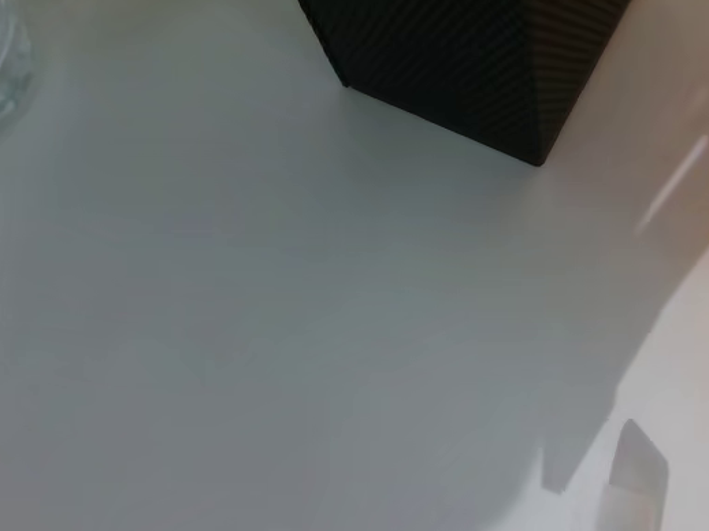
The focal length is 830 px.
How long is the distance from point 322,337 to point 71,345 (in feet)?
0.264

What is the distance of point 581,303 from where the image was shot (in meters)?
0.230

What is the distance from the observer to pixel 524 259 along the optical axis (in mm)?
237

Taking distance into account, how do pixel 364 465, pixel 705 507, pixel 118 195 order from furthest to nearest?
pixel 118 195 > pixel 364 465 > pixel 705 507

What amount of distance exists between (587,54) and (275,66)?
10.1 cm

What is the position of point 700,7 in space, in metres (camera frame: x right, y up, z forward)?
(0.103, 0.077, 0.247)

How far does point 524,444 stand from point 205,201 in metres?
0.125

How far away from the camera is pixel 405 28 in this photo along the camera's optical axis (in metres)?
0.205

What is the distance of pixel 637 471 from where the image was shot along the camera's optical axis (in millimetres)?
213

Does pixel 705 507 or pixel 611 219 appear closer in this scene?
pixel 705 507

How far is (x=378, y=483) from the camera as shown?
0.747 feet

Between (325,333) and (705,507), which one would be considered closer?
(705,507)

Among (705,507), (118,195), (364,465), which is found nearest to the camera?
(705,507)

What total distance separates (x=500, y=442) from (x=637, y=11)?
5.38 inches

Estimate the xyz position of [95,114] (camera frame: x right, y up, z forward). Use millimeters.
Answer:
(-87, 51, 288)

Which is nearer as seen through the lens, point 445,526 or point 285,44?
point 445,526

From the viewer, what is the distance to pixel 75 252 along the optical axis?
27.3cm

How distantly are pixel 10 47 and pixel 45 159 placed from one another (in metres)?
0.038

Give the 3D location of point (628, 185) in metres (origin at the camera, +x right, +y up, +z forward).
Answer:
(0.079, 0.023, 0.236)

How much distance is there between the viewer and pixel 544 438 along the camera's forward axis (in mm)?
221

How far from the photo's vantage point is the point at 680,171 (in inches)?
9.21

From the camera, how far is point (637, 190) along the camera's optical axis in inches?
9.26

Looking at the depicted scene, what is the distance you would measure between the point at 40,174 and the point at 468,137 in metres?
0.144
